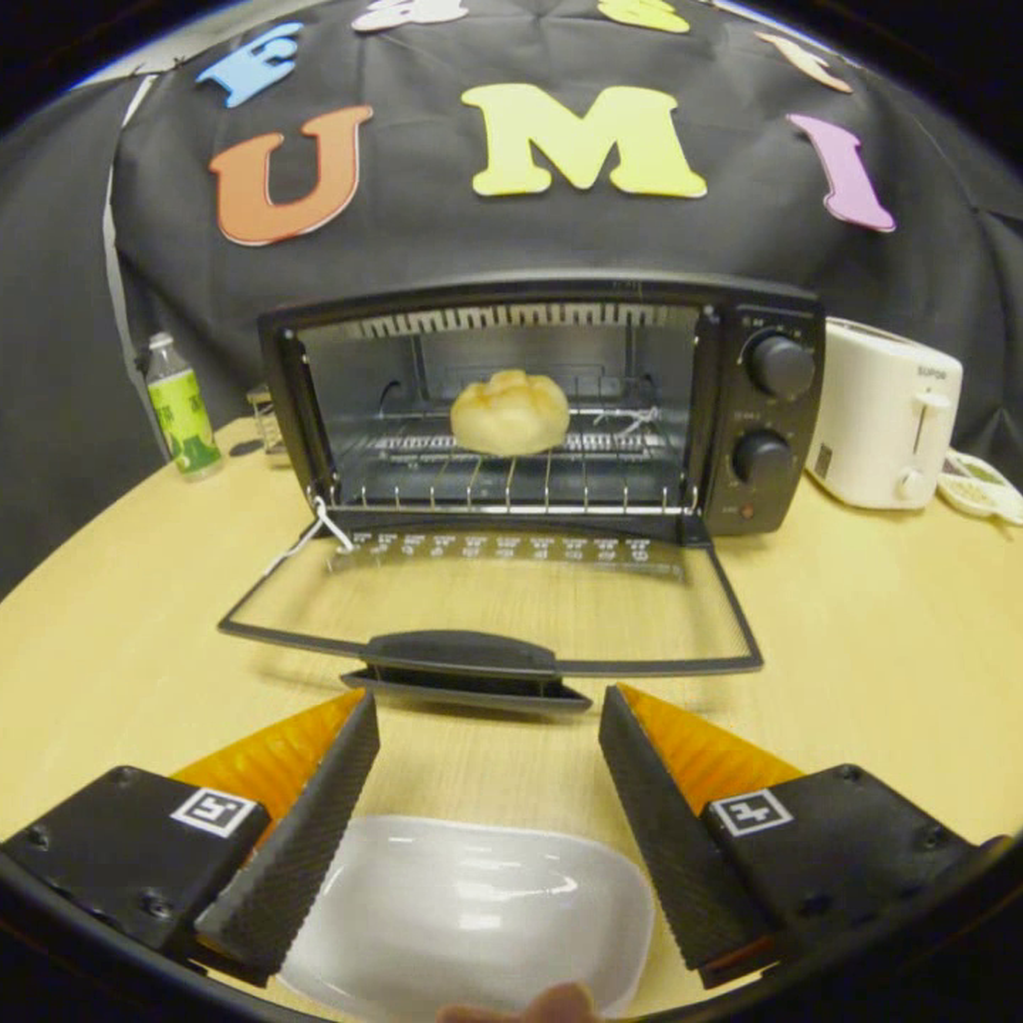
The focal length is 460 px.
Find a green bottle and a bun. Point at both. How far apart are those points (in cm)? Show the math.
Green bottle: pixel (174, 388), depth ≈ 40.3 cm
Bun: pixel (509, 417), depth ≈ 26.7 cm
Difference across the image ≈ 38.4 cm
Depth difference = 40.3 - 26.7 = 13.6 cm
Distance = sqrt(difference across the image^2 + depth difference^2) = sqrt(38.4^2 + 13.6^2) = 40.7 cm
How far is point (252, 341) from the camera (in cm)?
63.6
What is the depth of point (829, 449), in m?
0.316
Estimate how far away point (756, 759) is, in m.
0.085
